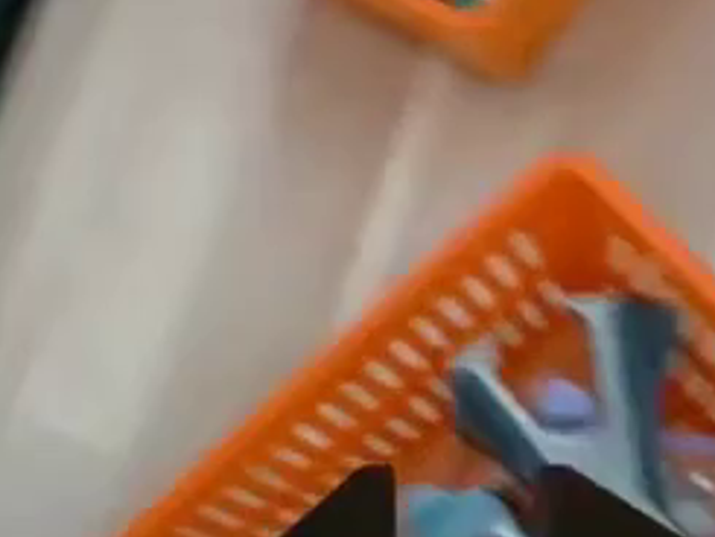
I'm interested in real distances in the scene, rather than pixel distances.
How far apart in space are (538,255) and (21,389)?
0.561 feet

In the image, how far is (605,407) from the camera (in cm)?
19.9

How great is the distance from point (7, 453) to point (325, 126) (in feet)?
0.454

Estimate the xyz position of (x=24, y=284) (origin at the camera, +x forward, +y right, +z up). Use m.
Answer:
(0.304, -0.107, -0.006)

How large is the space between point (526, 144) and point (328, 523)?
19.5 centimetres

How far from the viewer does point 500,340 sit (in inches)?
8.57

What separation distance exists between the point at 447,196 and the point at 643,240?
0.273 ft

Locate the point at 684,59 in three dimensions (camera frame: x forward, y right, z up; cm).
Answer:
(25.9, 8.9, 5.6)

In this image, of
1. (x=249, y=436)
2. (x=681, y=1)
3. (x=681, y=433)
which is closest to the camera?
(x=249, y=436)

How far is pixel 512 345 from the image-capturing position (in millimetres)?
220

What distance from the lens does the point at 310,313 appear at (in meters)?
0.269

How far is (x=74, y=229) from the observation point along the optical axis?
305 mm

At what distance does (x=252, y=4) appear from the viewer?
31.2 cm

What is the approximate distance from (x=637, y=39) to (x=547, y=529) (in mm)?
205

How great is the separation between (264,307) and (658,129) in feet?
0.392

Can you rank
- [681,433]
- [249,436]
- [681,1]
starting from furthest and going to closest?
[681,1] → [681,433] → [249,436]

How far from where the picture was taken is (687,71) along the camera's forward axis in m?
0.258

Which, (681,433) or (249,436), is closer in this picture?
(249,436)

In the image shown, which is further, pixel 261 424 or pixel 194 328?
pixel 194 328

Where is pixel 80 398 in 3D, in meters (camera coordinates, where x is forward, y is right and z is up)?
(0.284, -0.084, -0.039)

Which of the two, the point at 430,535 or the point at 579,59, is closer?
the point at 430,535

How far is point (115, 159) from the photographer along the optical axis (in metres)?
0.309

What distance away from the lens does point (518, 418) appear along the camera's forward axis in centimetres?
20.4
